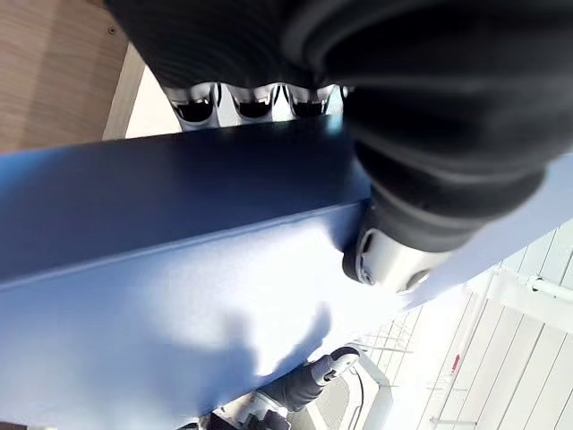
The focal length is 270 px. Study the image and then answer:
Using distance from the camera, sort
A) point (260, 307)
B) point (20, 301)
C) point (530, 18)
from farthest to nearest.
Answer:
1. point (260, 307)
2. point (20, 301)
3. point (530, 18)

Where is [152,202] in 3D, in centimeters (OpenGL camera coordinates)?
(-3.9, 0.6, -7.5)

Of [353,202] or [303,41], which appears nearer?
[303,41]

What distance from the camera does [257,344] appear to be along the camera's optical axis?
163 mm

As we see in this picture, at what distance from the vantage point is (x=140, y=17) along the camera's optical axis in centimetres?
6.1

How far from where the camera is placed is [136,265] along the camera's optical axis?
6.8 cm

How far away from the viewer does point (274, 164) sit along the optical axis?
9.0cm

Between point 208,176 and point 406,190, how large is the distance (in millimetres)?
57

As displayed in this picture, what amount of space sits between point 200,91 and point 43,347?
93 millimetres

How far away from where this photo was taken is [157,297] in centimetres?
8.2

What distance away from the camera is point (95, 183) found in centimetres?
7.7

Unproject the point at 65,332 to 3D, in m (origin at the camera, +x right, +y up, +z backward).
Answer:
(-0.067, -0.033, -0.079)

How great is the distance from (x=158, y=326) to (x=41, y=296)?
0.129 ft

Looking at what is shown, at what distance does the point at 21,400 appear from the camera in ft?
0.331

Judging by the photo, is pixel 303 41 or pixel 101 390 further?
pixel 101 390

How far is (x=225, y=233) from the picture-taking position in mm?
71

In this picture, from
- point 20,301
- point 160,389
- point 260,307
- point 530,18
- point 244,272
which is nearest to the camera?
point 530,18

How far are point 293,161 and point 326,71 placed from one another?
3.6 centimetres

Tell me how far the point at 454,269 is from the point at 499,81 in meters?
0.168

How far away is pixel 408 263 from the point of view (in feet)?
0.262

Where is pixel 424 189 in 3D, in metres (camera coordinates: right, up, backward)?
(0.028, 0.007, -0.059)

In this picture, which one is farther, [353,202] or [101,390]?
[101,390]

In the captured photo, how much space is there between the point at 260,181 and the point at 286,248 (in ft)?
0.075
